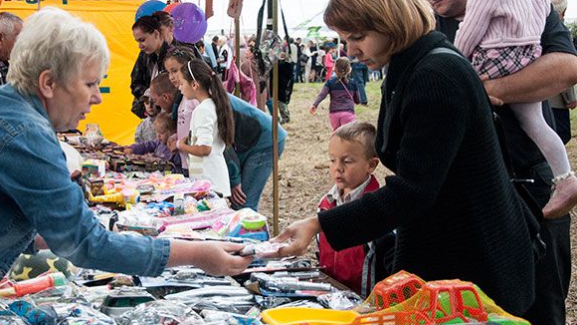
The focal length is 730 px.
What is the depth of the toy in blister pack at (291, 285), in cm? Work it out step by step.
Endpoints: (248, 280), (332, 291)
Actual size ~ 28.8 cm
Size in pixels = sqrt((332 - 248)**2 + (291 - 280)**2) = 85 px
Distance = focal length * actual size / size in pixels = 730 * 28.8 / 85 = 247.3 cm
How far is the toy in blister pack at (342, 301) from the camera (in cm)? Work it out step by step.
Endpoints: (316, 299), (362, 299)
Actual size ~ 14.8 cm
Size in pixels = 362 - 316 = 46 px
Distance = focal length * actual size / size in pixels = 730 * 14.8 / 46 = 234.9 cm
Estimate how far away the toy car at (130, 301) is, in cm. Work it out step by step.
Endpoints: (100, 309), (146, 289)
Actual size ~ 15.7 cm
Size in pixels = sqrt((146 - 100)**2 + (309 - 289)**2) = 50 px
Distance = focal length * actual size / size in pixels = 730 * 15.7 / 50 = 229.2 cm
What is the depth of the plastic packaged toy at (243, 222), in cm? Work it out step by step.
Endpoints: (211, 225), (268, 229)
Actual size ~ 25.5 cm
Size in pixels = sqrt((268 - 211)**2 + (229 - 225)**2) = 57 px
Distance = focal length * actual size / size in pixels = 730 * 25.5 / 57 = 326.6 cm
